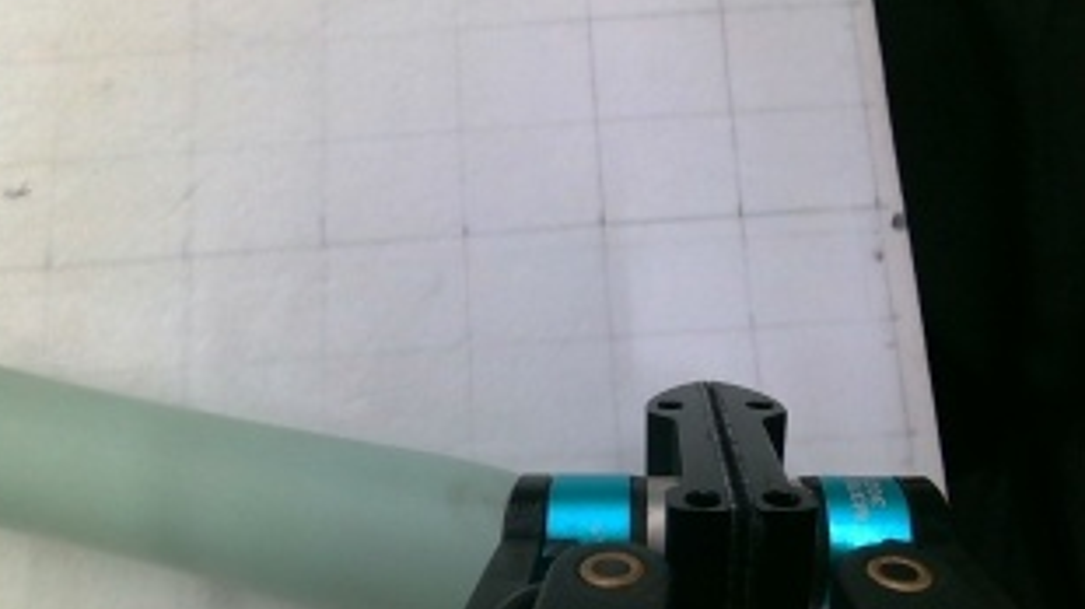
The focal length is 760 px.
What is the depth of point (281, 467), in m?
0.110
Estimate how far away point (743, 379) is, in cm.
12.6
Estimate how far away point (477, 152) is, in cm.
13.2
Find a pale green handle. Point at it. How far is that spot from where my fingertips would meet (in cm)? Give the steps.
Where the fingertips would meet: pixel (698, 463), depth: about 11.4 cm
Pale green handle: pixel (348, 526), depth: about 9.8 cm
Forward = object depth - fingertip depth = 9.8 - 11.4 = -1.6 cm
Right of the fingertips: about -4.6 cm
Down from the fingertips: about 0.7 cm
Distance = sqrt(forward^2 + right^2 + down^2) = sqrt((-1.6)^2 + (-4.6)^2 + 0.7^2) = 4.9 cm
